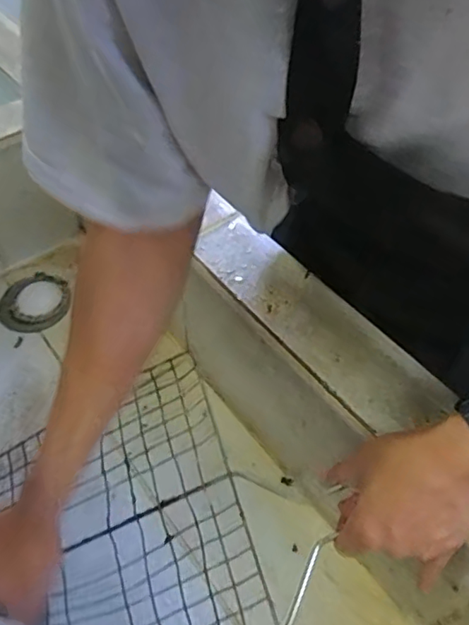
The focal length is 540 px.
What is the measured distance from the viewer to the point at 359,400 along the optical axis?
451 mm

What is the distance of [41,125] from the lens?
335mm

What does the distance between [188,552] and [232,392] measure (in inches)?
8.22

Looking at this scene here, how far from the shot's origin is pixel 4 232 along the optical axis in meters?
0.768

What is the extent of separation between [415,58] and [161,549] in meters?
0.407

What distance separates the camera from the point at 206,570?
17.09 inches

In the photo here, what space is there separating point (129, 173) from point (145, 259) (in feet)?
0.289

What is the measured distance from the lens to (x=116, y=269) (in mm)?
397

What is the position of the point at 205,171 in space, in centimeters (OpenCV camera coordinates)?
(-1.7, -8.1, 31.5)

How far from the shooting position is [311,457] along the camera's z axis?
1.798 feet

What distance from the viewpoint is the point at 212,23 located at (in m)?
0.230

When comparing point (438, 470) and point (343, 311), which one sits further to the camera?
point (343, 311)

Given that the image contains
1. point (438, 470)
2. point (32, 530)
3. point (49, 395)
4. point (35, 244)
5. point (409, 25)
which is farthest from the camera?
point (35, 244)

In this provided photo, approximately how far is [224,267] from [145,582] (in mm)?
297

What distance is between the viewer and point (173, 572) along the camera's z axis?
44.5 centimetres

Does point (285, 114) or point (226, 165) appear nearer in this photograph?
point (285, 114)

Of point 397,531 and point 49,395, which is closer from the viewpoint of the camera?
point 397,531

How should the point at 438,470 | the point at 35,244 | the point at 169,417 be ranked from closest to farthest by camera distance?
the point at 438,470 → the point at 169,417 → the point at 35,244

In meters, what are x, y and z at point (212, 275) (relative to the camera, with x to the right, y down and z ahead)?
(-0.023, -0.036, 0.538)

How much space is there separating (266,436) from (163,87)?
1.426ft

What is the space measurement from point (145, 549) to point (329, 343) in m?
0.241

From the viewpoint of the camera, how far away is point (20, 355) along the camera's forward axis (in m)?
0.723

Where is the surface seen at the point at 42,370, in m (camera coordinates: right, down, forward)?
(-0.256, 0.077, 0.707)
